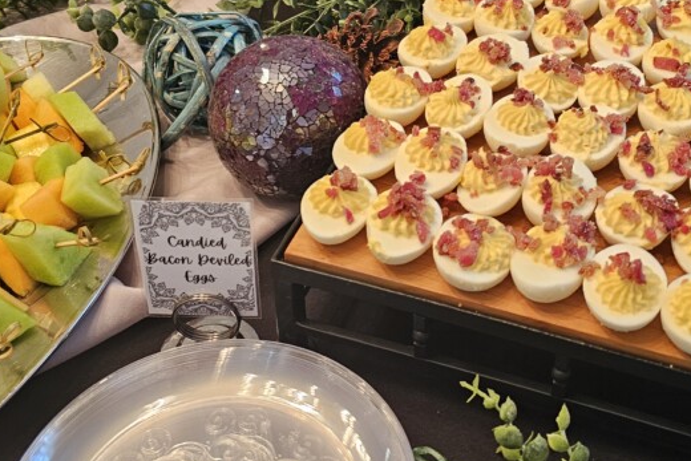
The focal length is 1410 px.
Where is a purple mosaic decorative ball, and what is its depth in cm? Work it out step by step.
Position in the image: (283, 112)
Edge pixels: (239, 178), (328, 44)
Span in the image = sqrt((328 - 239)^2 + (178 - 44)^2) = 161 px
True span: about 11.8 cm
Depth = focal length * true span / span in the image = 1410 * 11.8 / 161 = 103.3 cm
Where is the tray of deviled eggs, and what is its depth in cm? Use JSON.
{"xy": [641, 181], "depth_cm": 99.4}
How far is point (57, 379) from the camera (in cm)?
100.2
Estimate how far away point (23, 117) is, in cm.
109.3
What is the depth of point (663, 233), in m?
0.954
